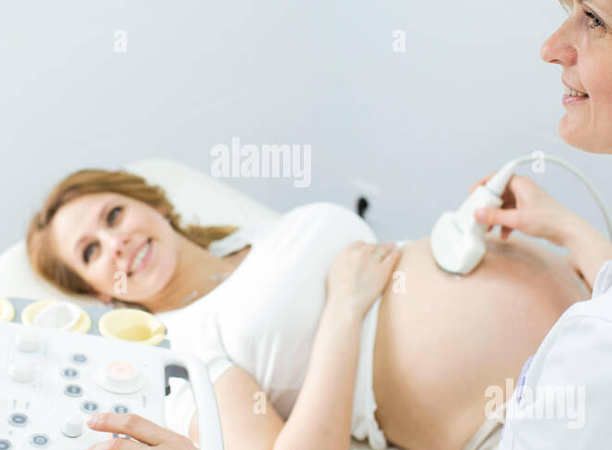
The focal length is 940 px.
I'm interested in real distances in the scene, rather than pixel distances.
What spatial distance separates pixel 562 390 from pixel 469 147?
4.70 ft

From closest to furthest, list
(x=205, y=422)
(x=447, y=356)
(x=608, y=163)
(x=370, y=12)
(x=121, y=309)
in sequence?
(x=205, y=422), (x=121, y=309), (x=447, y=356), (x=608, y=163), (x=370, y=12)

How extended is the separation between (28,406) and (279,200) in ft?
6.20

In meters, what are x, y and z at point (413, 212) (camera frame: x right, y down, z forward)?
(0.28, -0.03, 2.49)

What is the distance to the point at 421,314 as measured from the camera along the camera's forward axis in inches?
61.3

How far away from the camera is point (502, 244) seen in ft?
5.37

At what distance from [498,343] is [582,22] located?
0.61m

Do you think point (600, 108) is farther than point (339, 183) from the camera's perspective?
No

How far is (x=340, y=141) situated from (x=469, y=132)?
47 cm

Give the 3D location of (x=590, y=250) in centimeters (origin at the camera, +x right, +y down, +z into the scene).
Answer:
(47, 4, 157)

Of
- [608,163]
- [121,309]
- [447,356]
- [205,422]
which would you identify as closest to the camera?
[205,422]

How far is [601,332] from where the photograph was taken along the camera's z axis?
871 mm

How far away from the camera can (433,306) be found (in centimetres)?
156

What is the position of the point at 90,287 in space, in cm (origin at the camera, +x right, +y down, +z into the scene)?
(-43, 12, 187)

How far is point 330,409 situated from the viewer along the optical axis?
141cm

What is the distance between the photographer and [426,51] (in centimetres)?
230

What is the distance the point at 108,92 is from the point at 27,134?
0.75 ft

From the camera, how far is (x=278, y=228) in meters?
1.75

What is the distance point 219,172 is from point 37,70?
0.67 meters

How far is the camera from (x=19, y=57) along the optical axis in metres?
1.98

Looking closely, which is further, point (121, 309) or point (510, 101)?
point (510, 101)

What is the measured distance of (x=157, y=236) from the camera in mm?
1883

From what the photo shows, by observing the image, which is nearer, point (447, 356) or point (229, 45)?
point (447, 356)
